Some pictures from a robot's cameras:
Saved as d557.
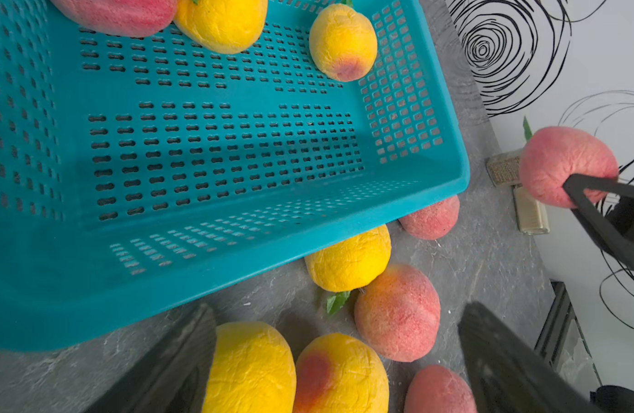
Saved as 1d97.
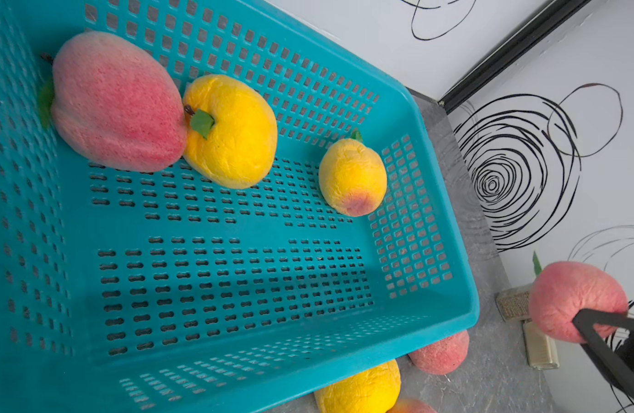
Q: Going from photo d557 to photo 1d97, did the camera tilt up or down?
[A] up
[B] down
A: [A] up
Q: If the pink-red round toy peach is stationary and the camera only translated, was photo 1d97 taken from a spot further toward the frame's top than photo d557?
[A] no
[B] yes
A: [B] yes
